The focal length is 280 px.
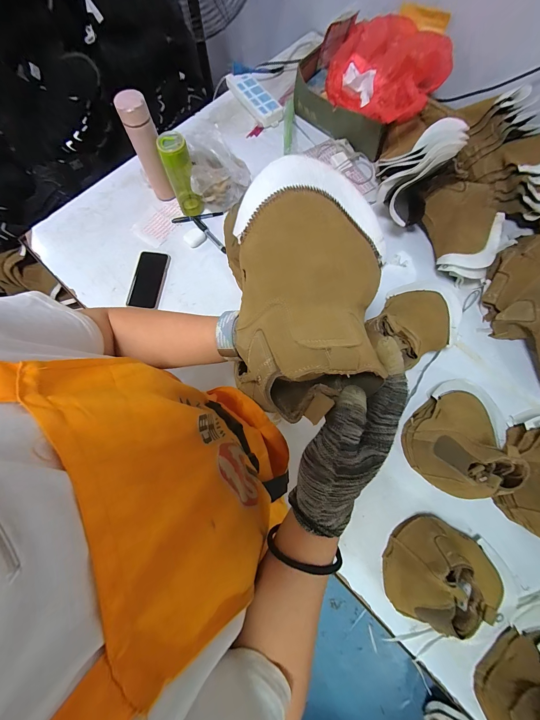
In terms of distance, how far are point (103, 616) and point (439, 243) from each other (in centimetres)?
87.9

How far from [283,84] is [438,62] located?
54.6 centimetres

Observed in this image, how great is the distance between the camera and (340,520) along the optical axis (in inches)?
9.09

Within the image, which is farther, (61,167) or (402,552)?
(61,167)

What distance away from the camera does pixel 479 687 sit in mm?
495

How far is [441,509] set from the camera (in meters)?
0.591

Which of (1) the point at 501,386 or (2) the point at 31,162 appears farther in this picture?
(2) the point at 31,162

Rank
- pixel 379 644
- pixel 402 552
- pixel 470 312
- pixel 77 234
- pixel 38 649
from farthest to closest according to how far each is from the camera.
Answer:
pixel 379 644 → pixel 77 234 → pixel 470 312 → pixel 402 552 → pixel 38 649

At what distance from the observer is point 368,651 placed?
3.879 feet

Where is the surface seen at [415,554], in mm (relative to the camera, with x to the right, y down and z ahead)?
(257, 343, 488)

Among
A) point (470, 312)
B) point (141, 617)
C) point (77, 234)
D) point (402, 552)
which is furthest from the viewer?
point (77, 234)

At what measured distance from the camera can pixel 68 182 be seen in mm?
1236

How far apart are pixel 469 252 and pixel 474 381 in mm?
314

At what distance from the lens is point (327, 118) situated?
84.7cm

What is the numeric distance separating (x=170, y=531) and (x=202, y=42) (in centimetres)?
164.6

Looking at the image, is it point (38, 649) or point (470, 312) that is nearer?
point (38, 649)

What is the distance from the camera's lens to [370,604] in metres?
0.535

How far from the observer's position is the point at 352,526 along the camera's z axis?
0.574 m

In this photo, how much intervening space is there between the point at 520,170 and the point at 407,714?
1983 mm

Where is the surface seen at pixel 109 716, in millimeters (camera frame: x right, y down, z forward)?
(-73, 161, 125)

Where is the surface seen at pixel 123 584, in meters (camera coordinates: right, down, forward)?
(-0.085, 0.130, 0.160)

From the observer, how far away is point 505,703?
46.1 cm

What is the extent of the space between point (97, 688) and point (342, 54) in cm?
120.6
